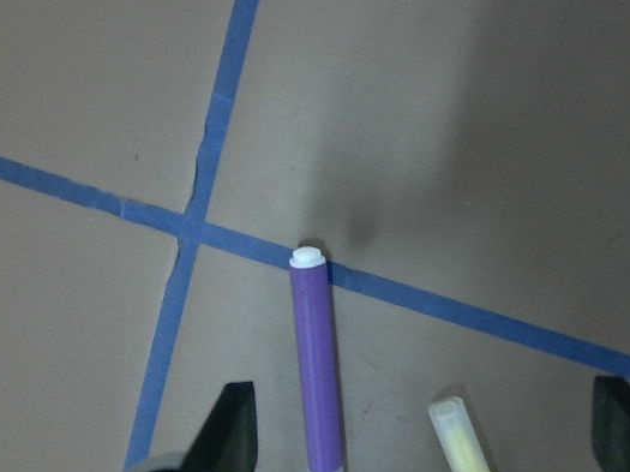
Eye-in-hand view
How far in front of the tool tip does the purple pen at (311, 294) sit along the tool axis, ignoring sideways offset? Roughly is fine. 7 cm along the approach axis.
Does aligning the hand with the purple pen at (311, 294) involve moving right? no
